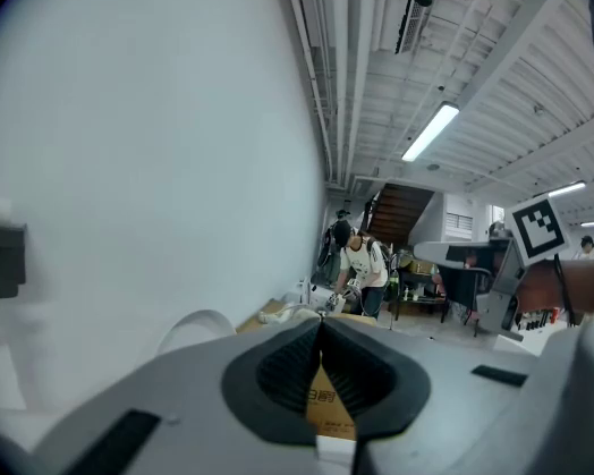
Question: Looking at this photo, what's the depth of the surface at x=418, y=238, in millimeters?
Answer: 3667 mm

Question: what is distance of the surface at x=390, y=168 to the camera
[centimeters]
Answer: 282.4 cm

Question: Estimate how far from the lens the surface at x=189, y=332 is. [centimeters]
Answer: 32.3 cm

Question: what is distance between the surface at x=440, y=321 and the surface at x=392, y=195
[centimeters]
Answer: 277.4 cm

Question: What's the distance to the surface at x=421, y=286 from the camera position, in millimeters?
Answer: 2525 mm

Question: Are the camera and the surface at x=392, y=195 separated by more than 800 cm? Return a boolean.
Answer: false

